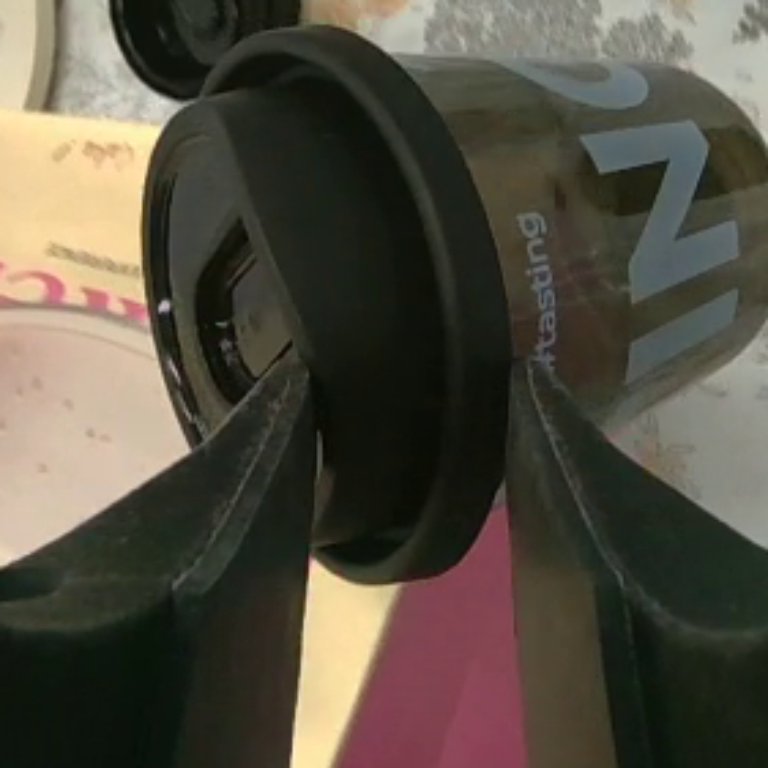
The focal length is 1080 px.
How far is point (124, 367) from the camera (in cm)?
27.8
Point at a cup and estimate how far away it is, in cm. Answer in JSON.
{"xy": [414, 222], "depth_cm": 14.7}
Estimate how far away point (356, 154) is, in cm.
15.2
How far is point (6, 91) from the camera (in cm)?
67.5
